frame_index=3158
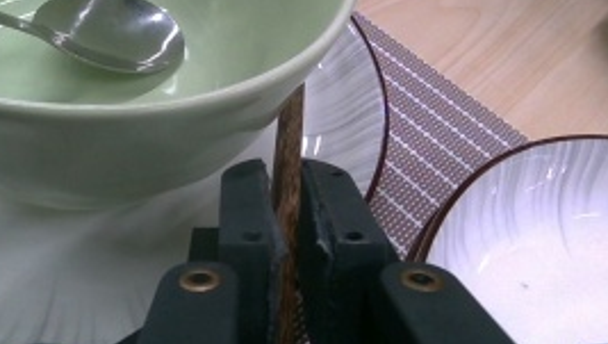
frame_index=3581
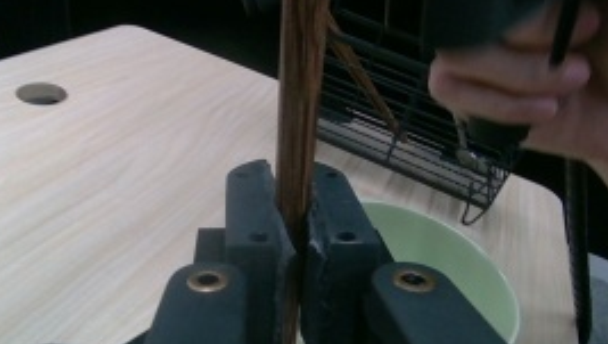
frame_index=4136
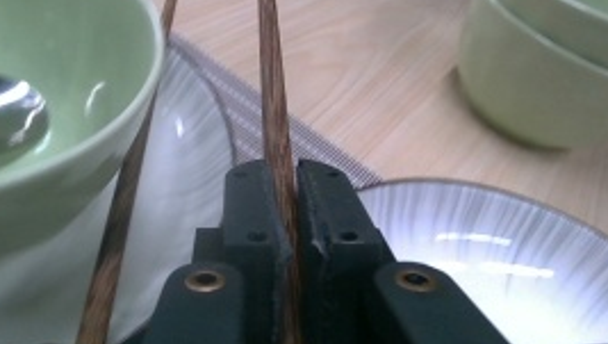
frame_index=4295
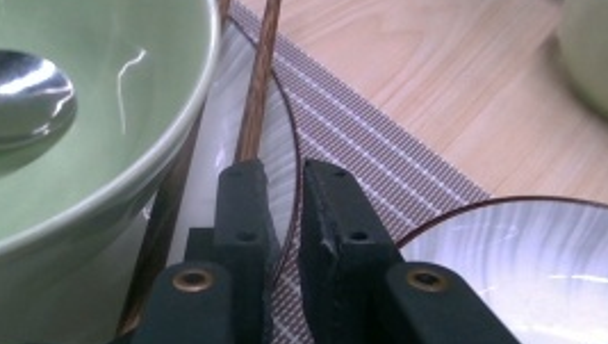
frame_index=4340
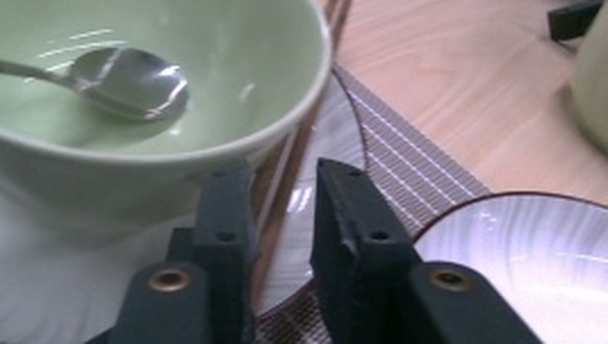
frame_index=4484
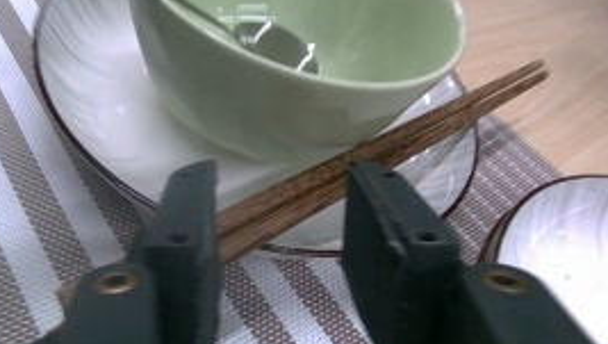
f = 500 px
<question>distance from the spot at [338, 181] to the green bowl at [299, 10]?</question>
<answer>roughly 10.6 centimeters</answer>
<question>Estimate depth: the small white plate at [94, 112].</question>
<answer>roughly 18.1 centimeters</answer>
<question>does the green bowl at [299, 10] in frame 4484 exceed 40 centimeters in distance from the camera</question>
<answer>no</answer>
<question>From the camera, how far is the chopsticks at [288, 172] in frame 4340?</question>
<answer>roughly 18.6 centimeters</answer>
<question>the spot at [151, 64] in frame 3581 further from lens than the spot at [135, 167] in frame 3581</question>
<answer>yes</answer>
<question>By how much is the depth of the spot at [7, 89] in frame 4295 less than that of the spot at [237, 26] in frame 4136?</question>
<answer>16.0 centimeters</answer>
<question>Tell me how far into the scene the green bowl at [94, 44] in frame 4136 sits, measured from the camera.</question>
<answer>roughly 16.5 centimeters</answer>
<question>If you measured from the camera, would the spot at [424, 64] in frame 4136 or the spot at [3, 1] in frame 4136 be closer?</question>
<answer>the spot at [3, 1] in frame 4136</answer>
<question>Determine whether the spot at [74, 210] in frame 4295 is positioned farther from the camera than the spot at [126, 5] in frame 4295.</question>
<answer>no</answer>
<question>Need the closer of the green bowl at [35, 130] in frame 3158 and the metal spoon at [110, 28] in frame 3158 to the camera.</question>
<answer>the green bowl</answer>
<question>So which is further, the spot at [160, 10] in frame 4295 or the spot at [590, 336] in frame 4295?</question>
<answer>the spot at [590, 336] in frame 4295</answer>
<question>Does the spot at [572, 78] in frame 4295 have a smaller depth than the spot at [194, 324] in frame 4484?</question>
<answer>no</answer>
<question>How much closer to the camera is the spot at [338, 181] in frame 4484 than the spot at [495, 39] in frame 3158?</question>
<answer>9.8 centimeters</answer>
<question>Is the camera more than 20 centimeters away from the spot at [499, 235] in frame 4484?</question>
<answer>no</answer>
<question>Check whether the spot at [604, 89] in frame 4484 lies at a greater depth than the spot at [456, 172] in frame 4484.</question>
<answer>yes</answer>
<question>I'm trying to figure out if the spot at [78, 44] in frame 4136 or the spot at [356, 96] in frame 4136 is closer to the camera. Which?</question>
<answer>the spot at [78, 44] in frame 4136</answer>
